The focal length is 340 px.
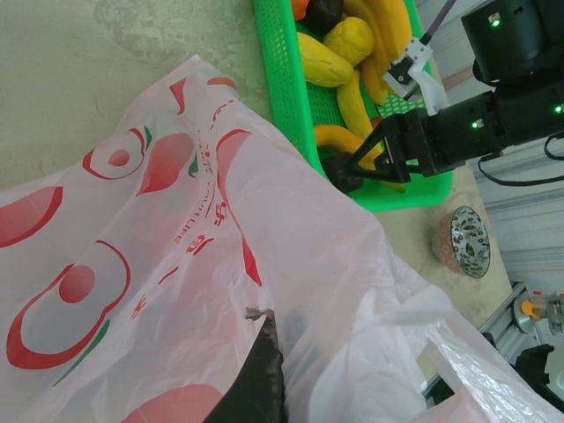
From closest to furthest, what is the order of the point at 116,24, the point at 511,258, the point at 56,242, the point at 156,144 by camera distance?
the point at 56,242 → the point at 156,144 → the point at 116,24 → the point at 511,258

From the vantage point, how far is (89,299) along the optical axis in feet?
0.85

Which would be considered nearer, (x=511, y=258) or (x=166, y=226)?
(x=166, y=226)

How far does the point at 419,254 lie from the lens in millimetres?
561

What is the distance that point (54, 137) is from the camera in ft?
0.98

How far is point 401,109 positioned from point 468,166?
0.30 metres

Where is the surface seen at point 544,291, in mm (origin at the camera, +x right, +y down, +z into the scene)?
(567, 175, 725)

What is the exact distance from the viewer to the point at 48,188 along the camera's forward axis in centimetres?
27.2

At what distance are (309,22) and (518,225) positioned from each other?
613mm

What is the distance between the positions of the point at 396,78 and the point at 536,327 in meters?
0.69

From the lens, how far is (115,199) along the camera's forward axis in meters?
0.29

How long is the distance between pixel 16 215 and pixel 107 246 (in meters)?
0.07

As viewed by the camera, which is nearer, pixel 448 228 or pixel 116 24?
pixel 116 24

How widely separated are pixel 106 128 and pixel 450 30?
2.459ft

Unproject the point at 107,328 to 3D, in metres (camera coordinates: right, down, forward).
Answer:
(-0.128, 0.090, 0.256)

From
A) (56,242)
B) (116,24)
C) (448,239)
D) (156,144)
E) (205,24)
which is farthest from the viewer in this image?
(448,239)

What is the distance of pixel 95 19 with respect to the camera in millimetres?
339

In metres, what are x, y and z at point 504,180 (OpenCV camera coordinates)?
(0.487, -0.063, 0.733)

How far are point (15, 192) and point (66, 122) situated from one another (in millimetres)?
79

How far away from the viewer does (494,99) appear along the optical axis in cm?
29.7

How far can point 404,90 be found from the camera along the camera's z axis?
0.35 meters

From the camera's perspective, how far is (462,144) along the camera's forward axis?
321mm

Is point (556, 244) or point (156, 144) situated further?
point (556, 244)
